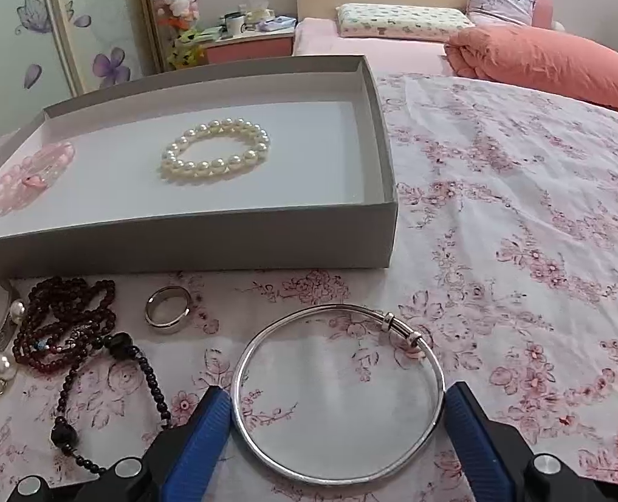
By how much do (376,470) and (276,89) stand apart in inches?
11.05

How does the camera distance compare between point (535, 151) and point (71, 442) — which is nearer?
point (71, 442)

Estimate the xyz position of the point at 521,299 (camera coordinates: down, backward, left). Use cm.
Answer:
(1.9, -14.0, -9.0)

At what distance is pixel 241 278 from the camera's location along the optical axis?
15.9cm

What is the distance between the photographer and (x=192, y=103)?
0.971ft

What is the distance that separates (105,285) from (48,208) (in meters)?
0.117

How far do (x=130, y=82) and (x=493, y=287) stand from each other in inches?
13.14

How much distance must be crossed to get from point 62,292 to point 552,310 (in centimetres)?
22.5

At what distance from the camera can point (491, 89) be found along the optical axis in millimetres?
316

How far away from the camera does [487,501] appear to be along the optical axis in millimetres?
65

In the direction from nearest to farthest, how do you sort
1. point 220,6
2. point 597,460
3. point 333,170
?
1. point 597,460
2. point 333,170
3. point 220,6

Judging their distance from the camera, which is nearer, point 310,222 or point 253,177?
point 310,222

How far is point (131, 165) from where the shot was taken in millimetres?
239

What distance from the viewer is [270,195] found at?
7.74 inches

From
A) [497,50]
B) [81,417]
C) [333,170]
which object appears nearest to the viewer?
[81,417]

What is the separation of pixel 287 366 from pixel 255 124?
6.71 inches

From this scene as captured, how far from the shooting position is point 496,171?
0.207 m

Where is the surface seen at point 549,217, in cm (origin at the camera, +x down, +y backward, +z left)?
(-2.2, -17.6, -13.2)

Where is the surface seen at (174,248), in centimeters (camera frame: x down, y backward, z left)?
(-0.2, -15.0, 5.6)

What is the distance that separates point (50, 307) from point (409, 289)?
173 mm

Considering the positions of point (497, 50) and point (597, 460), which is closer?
point (597, 460)

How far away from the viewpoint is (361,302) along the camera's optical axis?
146mm

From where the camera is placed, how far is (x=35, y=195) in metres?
0.231
